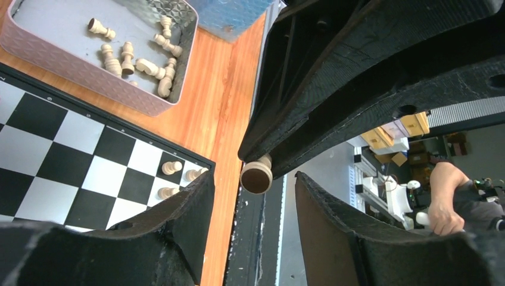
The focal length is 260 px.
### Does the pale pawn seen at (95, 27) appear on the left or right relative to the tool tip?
Left

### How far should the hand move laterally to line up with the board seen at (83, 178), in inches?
6.8 in left

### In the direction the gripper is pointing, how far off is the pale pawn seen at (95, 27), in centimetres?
~21.8 cm

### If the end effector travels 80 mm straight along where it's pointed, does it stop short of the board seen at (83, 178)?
No

